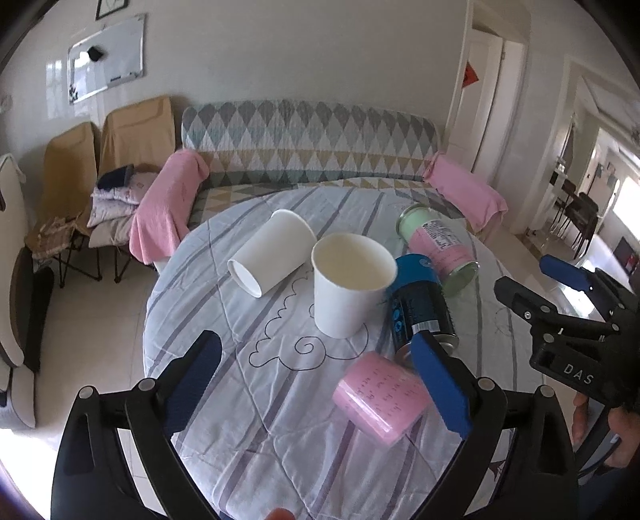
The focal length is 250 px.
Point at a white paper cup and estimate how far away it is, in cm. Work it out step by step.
Location: (354, 269)
Opposite edges: (314, 286), (391, 283)
Size in pixels = √((391 - 314)² + (286 - 283)²) = 77 px
True size ≈ 6.2 cm
Distance from the camera = focal length × true size / size in pixels = 250 × 6.2 / 77 = 20.1 cm
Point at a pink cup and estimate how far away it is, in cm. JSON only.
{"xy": [379, 394], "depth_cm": 15.3}
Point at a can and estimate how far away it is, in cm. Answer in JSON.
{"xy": [419, 307], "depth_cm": 21.0}
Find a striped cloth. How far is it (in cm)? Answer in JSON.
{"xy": [265, 441], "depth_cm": 16.0}
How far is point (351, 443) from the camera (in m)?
0.16
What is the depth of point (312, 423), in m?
0.18
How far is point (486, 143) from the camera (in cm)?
192.6
